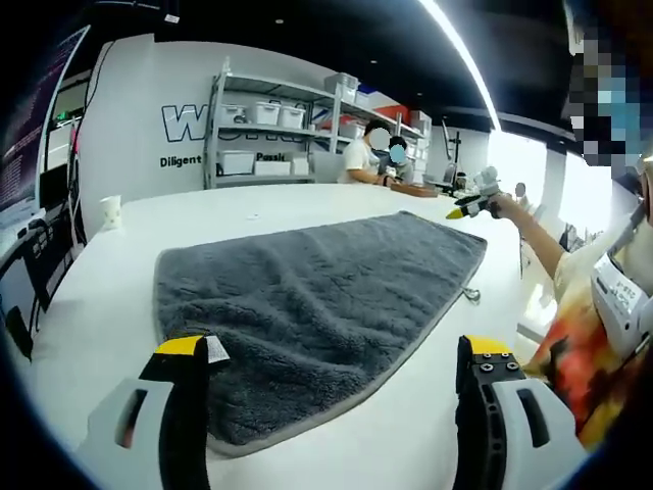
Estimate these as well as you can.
Question: distance camera the spot at pixel (x=389, y=115)
In cm, please. Just the number.
Answer: 413

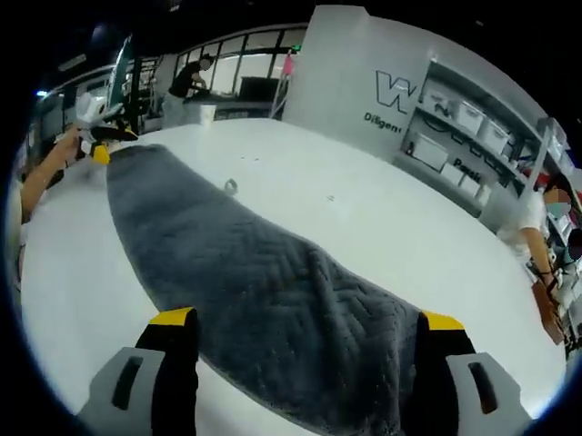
Question: distance camera the spot at pixel (x=364, y=323)
In cm, please. Just the number.
Answer: 16

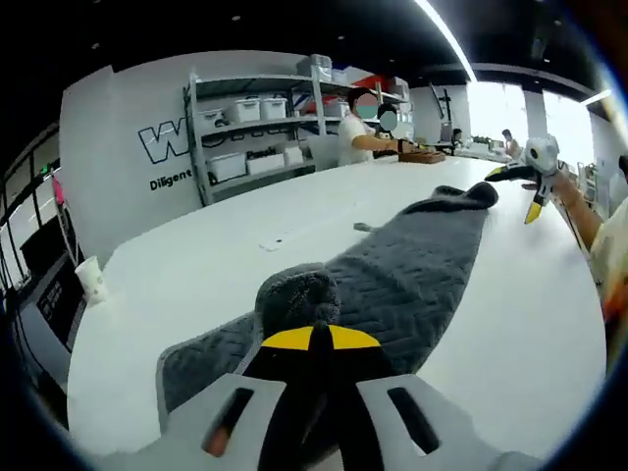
Question: distance camera the spot at pixel (x=394, y=96)
In cm, please. Just the number.
Answer: 343

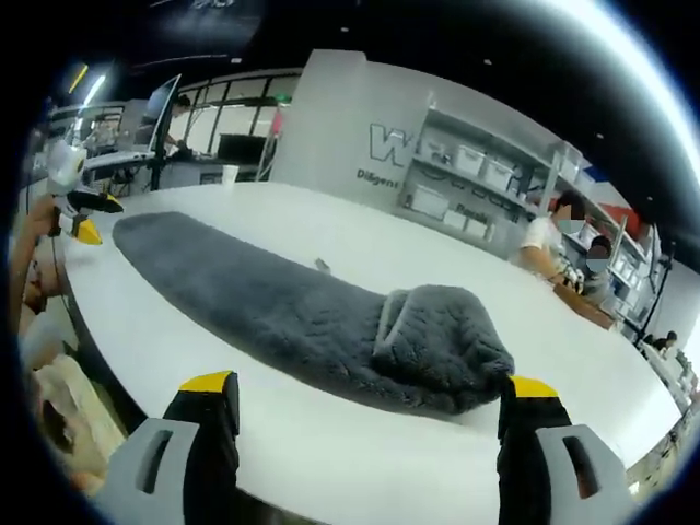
Question: distance camera the spot at pixel (x=238, y=124)
In cm, please. Just the number.
Answer: 305

